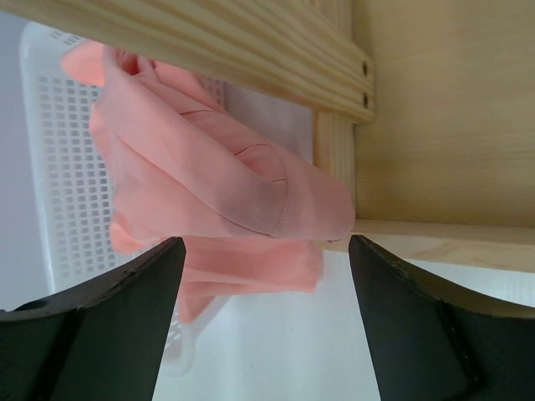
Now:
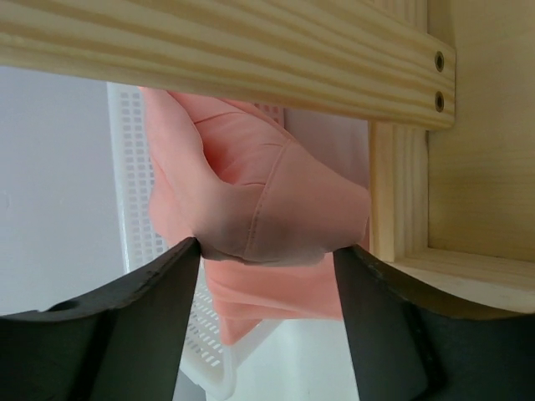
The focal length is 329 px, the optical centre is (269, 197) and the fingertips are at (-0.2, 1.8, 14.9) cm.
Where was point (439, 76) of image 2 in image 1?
[364, 80]
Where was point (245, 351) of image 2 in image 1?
[199, 327]
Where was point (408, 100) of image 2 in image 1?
[346, 97]
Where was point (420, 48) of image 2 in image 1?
[353, 57]
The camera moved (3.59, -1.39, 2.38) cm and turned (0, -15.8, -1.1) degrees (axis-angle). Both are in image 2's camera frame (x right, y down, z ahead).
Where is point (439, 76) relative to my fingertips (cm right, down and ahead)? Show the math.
Match in image 1: (364, 80)
Lens distortion: small
With the camera's turn undone = (364, 80) rotated by (0, 15.8, 1.1) degrees = (477, 67)
Shift in x = 477 − 439 = 38 px
Pixels from centre = 477 − 269 = 208 px
Depth = (focal length × move right − pixels from centre × move ahead) / shift = (329 × 3.59 − 208 × 2.38) / 38 = (1181.11 − 495.04) / 38 = 686.07 / 38 = 18.1 cm
Right of the camera = (x − centre x) × depth / focal length = (439 − 269) × 18.1 / 329 = 9.4 cm
Down from the camera = (y − centre y) × depth / focal length = (76 − 197) × 18.1 / 329 = -6.7 cm
Offset = (right, down, depth) − fingertips = (9.4, -6.7, 18.1) − (-0.2, 1.8, 14.9) = (9.6, -8.5, 3.2) cm
Is that point where the fingertips would close? no
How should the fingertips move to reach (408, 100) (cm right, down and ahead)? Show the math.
Match in image 1: (346, 97)
Lens distortion: small
With the camera's turn undone = (346, 97) rotated by (0, 15.8, 1.1) degrees = (453, 88)
Shift in x = 453 − 408 = 45 px
Pixels from centre = 453 − 269 = 184 px
Depth = (focal length × move right − pixels from centre × move ahead) / shift = (329 × 3.59 − 184 × 2.38) / 45 = (1181.11 − 437.92) / 45 = 743.19 / 45 = 16.5 cm
Right of the camera = (x − centre x) × depth / focal length = (408 − 269) × 16.5 / 329 = 7.0 cm
Down from the camera = (y − centre y) × depth / focal length = (100 − 197) × 16.5 / 329 = -4.9 cm
Offset = (right, down, depth) − fingertips = (7.0, -4.9, 16.5) − (-0.2, 1.8, 14.9) = (7.2, -6.7, 1.6) cm
Is that point where the fingertips would close? no
